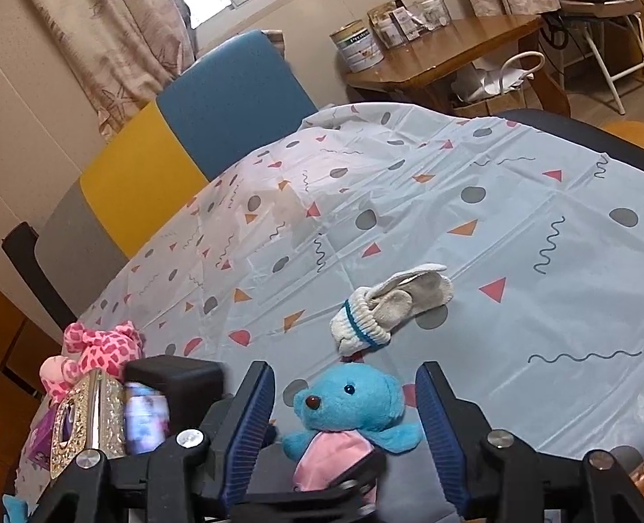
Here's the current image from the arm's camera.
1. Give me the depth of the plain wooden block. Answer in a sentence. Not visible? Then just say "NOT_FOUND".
NOT_FOUND
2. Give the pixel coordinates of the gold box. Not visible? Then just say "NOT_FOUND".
(89, 423)
